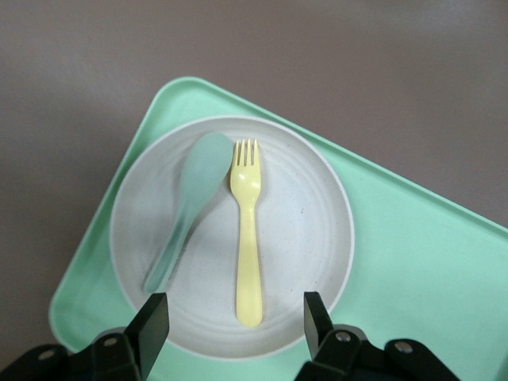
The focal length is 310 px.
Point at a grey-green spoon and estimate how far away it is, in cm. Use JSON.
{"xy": [207, 164], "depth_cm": 24.4}
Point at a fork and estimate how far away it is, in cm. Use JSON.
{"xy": [246, 168], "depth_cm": 25.3}
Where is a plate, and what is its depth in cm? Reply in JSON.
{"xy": [305, 232], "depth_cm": 26.4}
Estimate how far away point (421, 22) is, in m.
0.272
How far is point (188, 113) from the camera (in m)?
0.274
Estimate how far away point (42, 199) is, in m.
0.279
